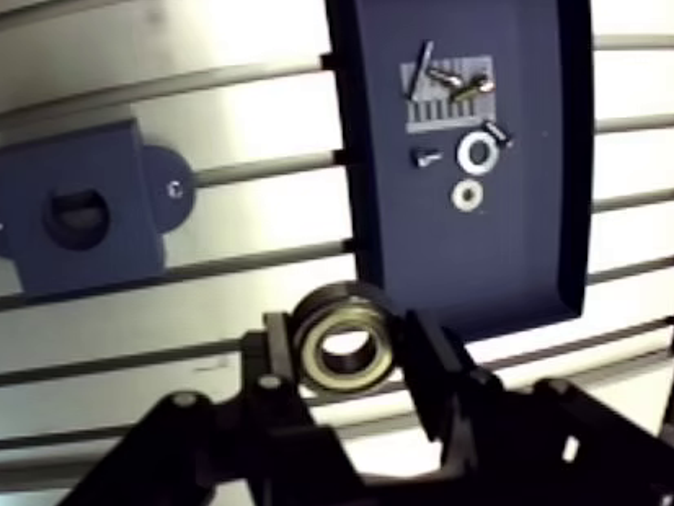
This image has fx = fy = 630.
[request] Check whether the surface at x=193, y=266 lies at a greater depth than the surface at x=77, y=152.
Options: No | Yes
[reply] Yes
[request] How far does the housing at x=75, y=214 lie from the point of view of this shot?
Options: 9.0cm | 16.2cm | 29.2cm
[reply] 29.2cm
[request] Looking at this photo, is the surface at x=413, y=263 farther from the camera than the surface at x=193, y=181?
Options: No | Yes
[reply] Yes
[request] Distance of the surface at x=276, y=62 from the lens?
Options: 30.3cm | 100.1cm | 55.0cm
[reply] 30.3cm
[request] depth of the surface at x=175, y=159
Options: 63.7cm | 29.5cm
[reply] 29.5cm
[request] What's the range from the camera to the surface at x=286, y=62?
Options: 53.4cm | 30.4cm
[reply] 30.4cm
